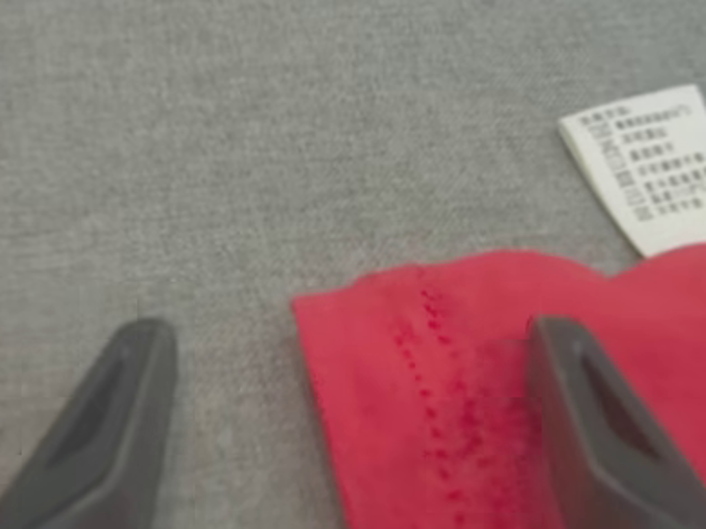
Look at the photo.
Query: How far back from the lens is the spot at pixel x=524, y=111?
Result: 14.4 centimeters.
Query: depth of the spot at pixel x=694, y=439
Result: About 11.0 centimeters.
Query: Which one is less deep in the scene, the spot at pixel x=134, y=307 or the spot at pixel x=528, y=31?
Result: The spot at pixel x=134, y=307 is closer to the camera.
